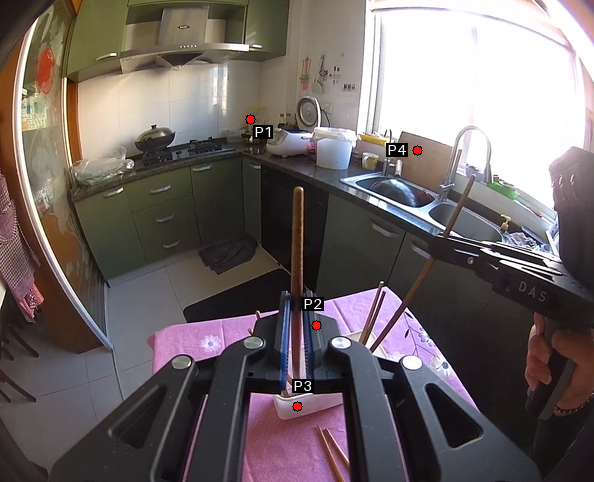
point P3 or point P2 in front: point P2
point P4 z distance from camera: 1.1 meters
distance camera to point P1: 1.9 meters
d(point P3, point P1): 2.2 meters
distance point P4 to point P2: 1.3 meters
